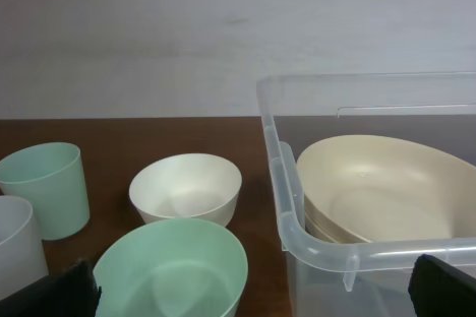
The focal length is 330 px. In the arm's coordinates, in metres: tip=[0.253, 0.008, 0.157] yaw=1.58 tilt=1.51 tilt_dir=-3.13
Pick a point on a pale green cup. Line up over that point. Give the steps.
Pale green cup: pixel (38, 183)
Where the gripper would land: below the image
Gap right in the image ≈ -0.202 m
Gap up in the image ≈ 0.182 m
Image right, in the arm's axes = (cos(yaw), sin(yaw)) = (cos(1.58), sin(1.58)) = (-0.009, 1.000)
Image up, in the arm's axes = (-sin(yaw), cos(yaw)) = (-1.000, -0.009)
Move = gap right * image right + gap up * image up = -0.202 * (-0.009, 1.000) + 0.182 * (-1.000, -0.009) = (-0.180, -0.204) m
New position = tip + move = (0.253, 0.008) + (-0.180, -0.204) = (0.073, -0.196) m
Distance to move = sqrt((-0.180)^2 + (-0.204)^2) = 0.272 m
Already lined up (within 0.02 m)? 0.272 >= 0.02, so no
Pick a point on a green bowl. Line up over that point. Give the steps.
Green bowl: pixel (171, 270)
Where the gripper would land: below the image
Gap right in the image ≈ -0.081 m
Gap up in the image ≈ 0.147 m
Image right, in the arm's axes = (cos(yaw), sin(yaw)) = (cos(1.58), sin(1.58)) = (-0.009, 1.000)
Image up, in the arm's axes = (-sin(yaw), cos(yaw)) = (-1.000, -0.009)
Move = gap right * image right + gap up * image up = -0.081 * (-0.009, 1.000) + 0.147 * (-1.000, -0.009) = (-0.146, -0.082) m
New position = tip + move = (0.253, 0.008) + (-0.146, -0.082) = (0.107, -0.074) m
Distance to move = sqrt((-0.146)^2 + (-0.082)^2) = 0.167 m
Already lined up (within 0.02 m)? 0.167 >= 0.02, so no
